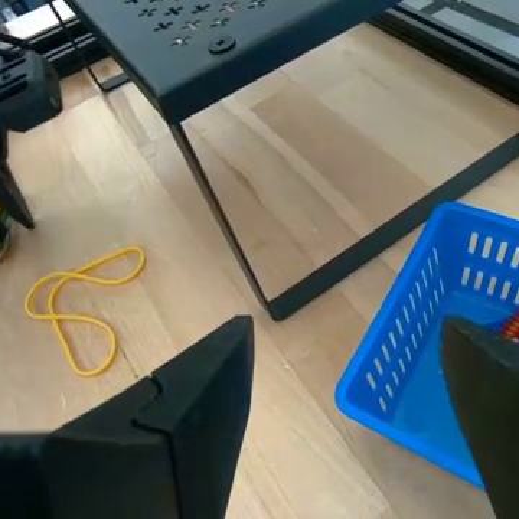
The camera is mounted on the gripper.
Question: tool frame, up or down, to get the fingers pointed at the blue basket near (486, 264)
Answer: Down.

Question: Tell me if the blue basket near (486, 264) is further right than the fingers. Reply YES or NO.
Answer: YES.

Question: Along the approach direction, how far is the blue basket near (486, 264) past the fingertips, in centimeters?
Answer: 12.1 centimeters.

